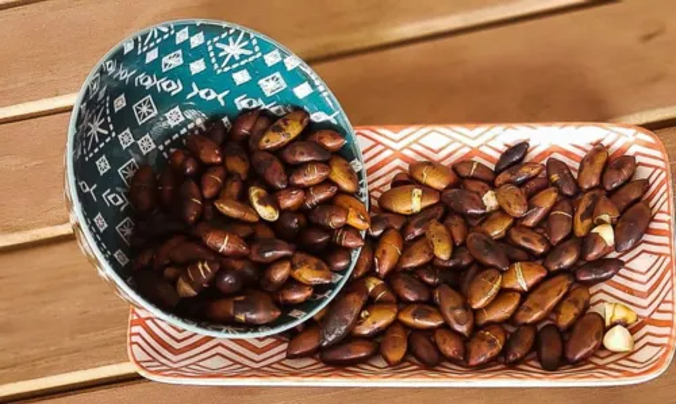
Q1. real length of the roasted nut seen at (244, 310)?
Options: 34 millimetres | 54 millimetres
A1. 34 millimetres

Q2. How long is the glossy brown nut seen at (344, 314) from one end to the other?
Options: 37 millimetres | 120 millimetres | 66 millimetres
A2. 37 millimetres

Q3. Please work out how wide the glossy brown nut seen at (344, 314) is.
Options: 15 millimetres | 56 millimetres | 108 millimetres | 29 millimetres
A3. 15 millimetres

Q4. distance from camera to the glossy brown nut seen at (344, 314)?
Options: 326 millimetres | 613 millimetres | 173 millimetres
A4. 613 millimetres

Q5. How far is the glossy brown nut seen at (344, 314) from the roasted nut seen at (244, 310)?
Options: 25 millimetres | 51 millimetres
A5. 51 millimetres

